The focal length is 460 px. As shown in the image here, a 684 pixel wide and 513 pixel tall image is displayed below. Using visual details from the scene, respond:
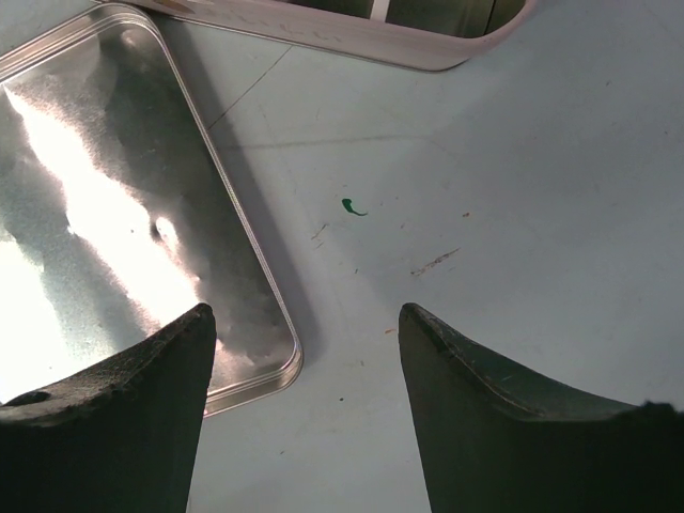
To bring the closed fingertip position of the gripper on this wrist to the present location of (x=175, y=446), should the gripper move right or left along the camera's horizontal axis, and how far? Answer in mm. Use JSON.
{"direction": "left", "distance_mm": 26}

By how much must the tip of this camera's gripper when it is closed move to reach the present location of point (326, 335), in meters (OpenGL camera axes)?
(0.004, -0.021, -0.078)

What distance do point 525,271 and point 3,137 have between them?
24.9 centimetres

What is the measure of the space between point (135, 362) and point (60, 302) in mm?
164

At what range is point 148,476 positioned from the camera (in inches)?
3.36

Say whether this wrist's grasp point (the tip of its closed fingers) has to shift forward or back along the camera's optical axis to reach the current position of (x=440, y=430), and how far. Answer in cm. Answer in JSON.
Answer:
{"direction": "back", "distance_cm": 4.5}

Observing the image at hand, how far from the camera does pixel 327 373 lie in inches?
9.14

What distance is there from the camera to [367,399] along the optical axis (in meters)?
0.236

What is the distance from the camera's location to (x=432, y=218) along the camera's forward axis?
21.2cm

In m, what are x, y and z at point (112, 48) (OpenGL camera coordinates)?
(-0.099, 0.090, -0.191)

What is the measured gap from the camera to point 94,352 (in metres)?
0.228

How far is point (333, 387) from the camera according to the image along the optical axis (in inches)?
9.22

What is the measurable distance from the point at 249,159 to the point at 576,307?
0.166 m

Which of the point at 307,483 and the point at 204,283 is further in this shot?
the point at 307,483

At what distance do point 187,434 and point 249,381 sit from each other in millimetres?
122

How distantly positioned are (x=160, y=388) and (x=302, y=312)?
13.2cm

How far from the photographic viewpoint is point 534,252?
0.710 ft

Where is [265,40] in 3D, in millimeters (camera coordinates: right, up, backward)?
(-33, 92, -192)

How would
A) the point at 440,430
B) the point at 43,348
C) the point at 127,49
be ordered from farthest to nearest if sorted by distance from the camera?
the point at 43,348 > the point at 127,49 > the point at 440,430

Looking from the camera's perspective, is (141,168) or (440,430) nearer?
(440,430)

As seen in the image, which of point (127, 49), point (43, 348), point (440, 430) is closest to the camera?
point (440, 430)

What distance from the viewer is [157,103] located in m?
0.197

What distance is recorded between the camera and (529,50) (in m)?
0.195

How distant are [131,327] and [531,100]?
213 millimetres

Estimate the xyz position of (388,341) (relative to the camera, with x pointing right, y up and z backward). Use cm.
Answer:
(2.2, -4.2, -22.8)

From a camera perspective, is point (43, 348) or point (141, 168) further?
point (43, 348)

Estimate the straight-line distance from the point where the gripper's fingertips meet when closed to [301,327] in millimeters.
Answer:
79
